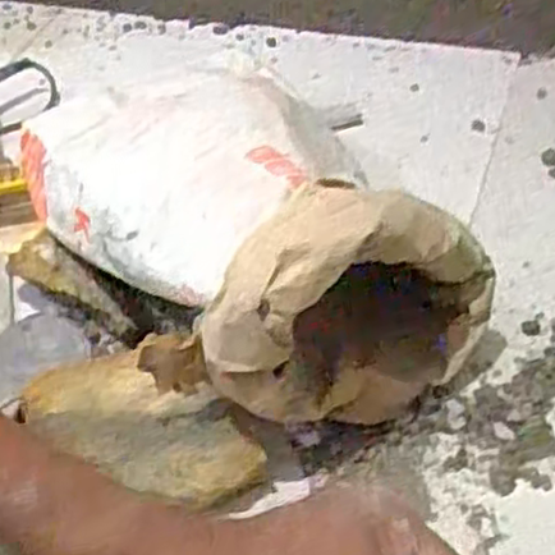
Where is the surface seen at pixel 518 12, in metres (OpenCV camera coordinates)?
(0.276, -0.304, 1.136)

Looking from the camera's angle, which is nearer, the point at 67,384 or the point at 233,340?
the point at 233,340

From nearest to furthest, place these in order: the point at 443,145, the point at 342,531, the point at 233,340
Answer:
the point at 342,531
the point at 233,340
the point at 443,145

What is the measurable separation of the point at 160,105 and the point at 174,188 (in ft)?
0.480

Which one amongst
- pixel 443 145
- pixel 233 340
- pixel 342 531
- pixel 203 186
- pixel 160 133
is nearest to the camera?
pixel 342 531

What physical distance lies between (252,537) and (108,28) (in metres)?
1.026

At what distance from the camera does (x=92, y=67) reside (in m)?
1.243

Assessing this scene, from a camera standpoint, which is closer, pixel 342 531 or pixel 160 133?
pixel 342 531

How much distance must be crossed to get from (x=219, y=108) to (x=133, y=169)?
3.68 inches

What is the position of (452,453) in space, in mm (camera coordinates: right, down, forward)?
(133, 135, 730)

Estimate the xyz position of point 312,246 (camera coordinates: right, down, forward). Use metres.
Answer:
(0.022, -0.019, 0.596)

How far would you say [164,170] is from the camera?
0.747 m

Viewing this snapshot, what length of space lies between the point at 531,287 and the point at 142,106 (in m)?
0.381

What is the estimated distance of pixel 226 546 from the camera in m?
0.324

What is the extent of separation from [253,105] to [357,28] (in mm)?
444

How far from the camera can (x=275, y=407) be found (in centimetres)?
66.0

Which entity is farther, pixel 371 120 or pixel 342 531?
pixel 371 120

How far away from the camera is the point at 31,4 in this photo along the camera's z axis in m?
1.309

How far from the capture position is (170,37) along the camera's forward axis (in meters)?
1.248

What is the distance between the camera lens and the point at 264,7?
3.989 feet

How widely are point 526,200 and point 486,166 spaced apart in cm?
6.4

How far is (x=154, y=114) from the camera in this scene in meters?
0.834

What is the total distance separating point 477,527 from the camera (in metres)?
0.681
